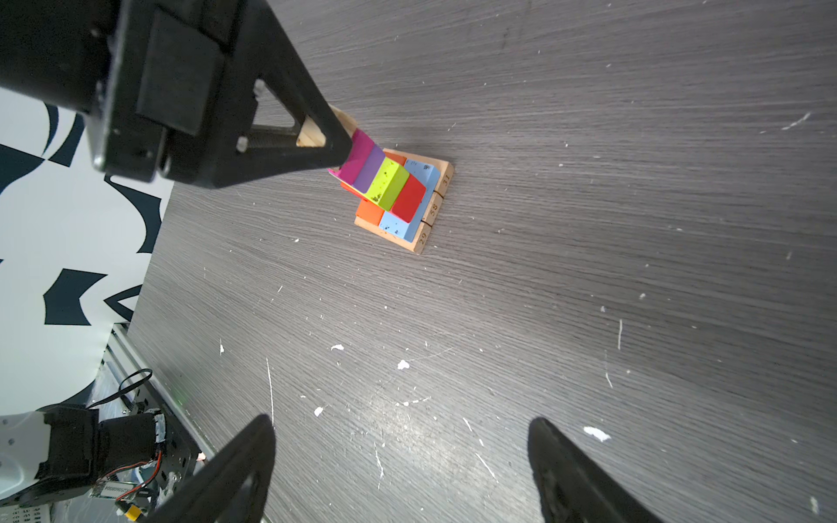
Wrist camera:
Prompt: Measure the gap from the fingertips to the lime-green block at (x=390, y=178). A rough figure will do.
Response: 15 cm from the fingertips.

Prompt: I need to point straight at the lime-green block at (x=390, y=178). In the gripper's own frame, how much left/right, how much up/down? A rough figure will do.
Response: Move the gripper 1 cm to the left and 5 cm up.

